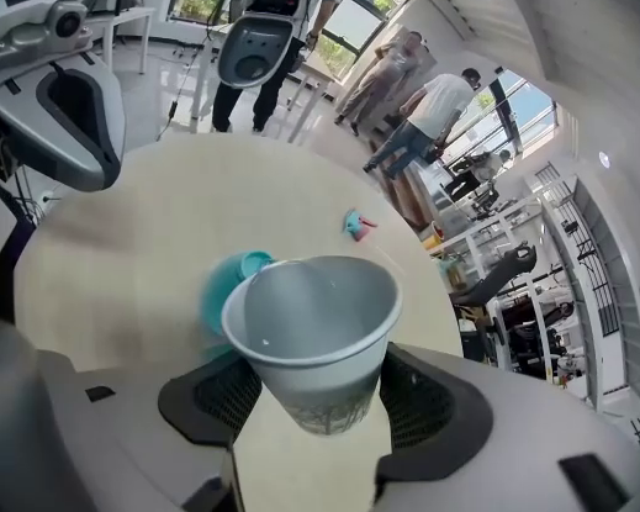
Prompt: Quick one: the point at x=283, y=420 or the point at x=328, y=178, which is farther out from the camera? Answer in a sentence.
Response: I'd go with the point at x=328, y=178.

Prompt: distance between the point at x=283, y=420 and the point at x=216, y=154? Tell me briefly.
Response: Roughly 0.436 m in a straight line.

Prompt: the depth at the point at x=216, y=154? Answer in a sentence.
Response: Its depth is about 0.297 m.

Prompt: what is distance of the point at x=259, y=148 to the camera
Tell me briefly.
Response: About 0.363 m from the camera.

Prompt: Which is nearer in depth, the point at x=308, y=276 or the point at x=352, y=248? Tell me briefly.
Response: Closer: the point at x=308, y=276

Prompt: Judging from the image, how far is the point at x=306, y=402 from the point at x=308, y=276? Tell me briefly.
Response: Looks like 0.061 m.

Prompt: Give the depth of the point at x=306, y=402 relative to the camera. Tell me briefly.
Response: About 0.068 m from the camera.

